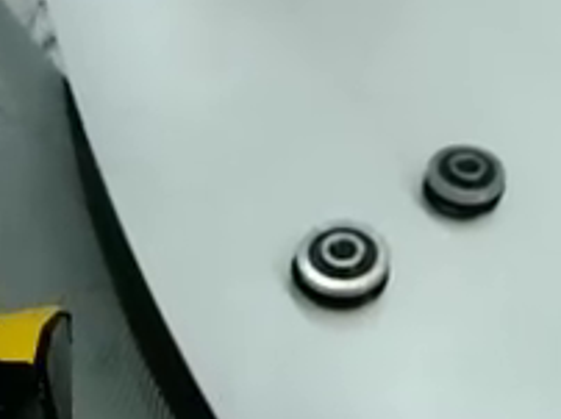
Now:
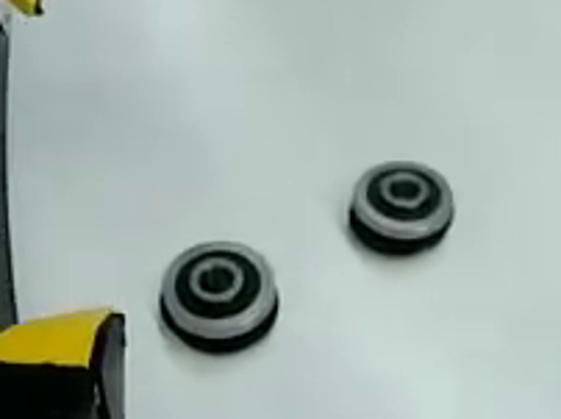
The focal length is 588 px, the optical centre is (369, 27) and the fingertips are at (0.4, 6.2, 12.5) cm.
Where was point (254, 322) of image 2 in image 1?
[374, 282]
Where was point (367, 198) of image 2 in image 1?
[440, 174]
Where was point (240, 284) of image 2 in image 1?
[362, 252]
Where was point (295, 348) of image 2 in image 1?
[404, 298]
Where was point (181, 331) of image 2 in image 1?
[315, 293]
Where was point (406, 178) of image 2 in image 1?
[468, 157]
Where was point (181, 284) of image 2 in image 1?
[314, 254]
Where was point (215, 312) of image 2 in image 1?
[344, 275]
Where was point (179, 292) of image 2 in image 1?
[312, 261]
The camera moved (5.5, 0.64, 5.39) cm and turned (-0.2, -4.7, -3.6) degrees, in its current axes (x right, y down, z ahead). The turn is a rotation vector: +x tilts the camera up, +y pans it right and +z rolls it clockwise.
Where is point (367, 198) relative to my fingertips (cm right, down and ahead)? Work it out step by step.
In image 1: (440, 174)
Lens distortion: small
Corrected for the turn = (440, 174) rotated by (0.2, 4.7, 3.6) degrees = (480, 179)
Disparity in x = 480 - 367 = 113 px
Pixels from centre = 480 - 369 = 111 px
Depth = (focal length * move right - pixels from centre * move ahead) / disparity = (588 * 5.5 - 111 * 5.39) / 113 = (3234 - 598.29) / 113 = 2635.71 / 113 = 23.3 cm
Right of the camera ≈ -0.1 cm
Down from the camera ≈ 7.0 cm
From the fingertips = (right, down, depth) - fingertips = (-0.1, 7.0, 23.3) - (0.4, 6.2, 12.5) = (-0.5, 0.8, 10.8) cm
Between the fingers? no
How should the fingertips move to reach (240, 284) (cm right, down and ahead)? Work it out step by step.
In image 1: (362, 252)
Lens distortion: noticeable, but triangulation still works here
Corrected for the turn = (362, 252) rotated by (0.2, 4.7, 3.6) degrees = (396, 251)
Disparity in x = 396 - 240 = 156 px
Pixels from centre = 396 - 369 = 27 px
Depth = (focal length * move right - pixels from centre * move ahead) / disparity = (588 * 5.5 - 27 * 5.39) / 156 = (3234 - 145.53) / 156 = 3088.47 / 156 = 19.8 cm
Right of the camera ≈ -4.7 cm
Down from the camera ≈ 9.4 cm
From the fingertips = (right, down, depth) - fingertips = (-4.7, 9.4, 19.8) - (0.4, 6.2, 12.5) = (-5.1, 3.2, 7.3) cm
Between the fingers? no
